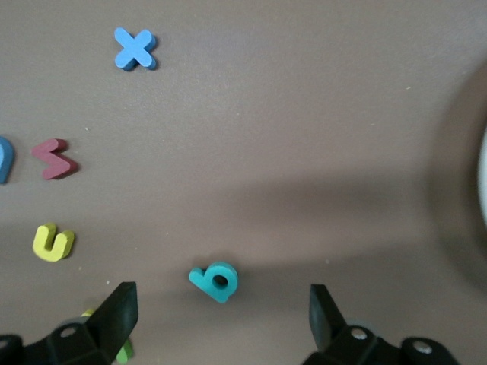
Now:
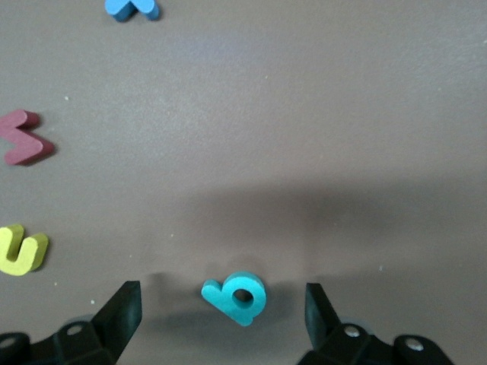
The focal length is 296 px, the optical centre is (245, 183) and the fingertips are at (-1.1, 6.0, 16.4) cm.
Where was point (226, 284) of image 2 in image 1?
[207, 271]
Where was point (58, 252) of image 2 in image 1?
[81, 245]
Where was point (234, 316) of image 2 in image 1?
[213, 295]
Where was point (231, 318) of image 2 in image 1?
[211, 297]
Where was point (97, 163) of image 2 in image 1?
[110, 177]
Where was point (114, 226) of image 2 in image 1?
[123, 225]
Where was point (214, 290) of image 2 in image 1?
[198, 275]
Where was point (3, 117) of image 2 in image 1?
[41, 144]
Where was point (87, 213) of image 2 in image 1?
[103, 215]
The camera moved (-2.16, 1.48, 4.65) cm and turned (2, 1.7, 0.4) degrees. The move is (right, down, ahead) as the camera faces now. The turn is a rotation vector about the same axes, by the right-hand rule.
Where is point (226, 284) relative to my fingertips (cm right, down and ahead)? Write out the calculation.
Match in image 1: (207, 271)
Lens distortion: small
Corrected for the turn = (207, 271) rotated by (-2, -1.7, -0.4) degrees = (198, 283)
Disparity in x = 198 - 226 = -28 px
Pixels from centre = 198 - 245 = -47 px
Depth = (focal length * move right - pixels from centre * move ahead) / disparity = (296 * (-2.16) - (-47) * 4.65) / (-28) = (-639.36 - (-218.55)) / (-28) = -420.81 / (-28) = 15.0 cm
Right of the camera = (x - centre x) * depth / focal length = (226 - 245) * 15.0 / 296 = -1.0 cm
Down from the camera = (y - centre y) * depth / focal length = (284 - 183) * 15.0 / 296 = 5.1 cm
Offset = (right, down, depth) - fingertips = (-1.0, 5.1, 15.0) - (-1.1, 6.0, 16.4) = (0.1, -0.9, -1.4) cm
If I closed now, would that point be between the fingertips? yes
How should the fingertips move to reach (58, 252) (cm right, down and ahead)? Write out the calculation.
Match in image 1: (81, 245)
Lens distortion: small, but the shift is too small to rely on once the turn is undone
Depth by eye ~ 16.4 cm
Right of the camera ~ -10.5 cm
Down from the camera ~ 3.9 cm
Offset = (right, down, depth) - fingertips = (-10.5, 3.9, 16.4) - (-1.1, 6.0, 16.4) = (-9.4, -2.1, 0.0) cm
If I closed now, would that point be between the fingertips? no
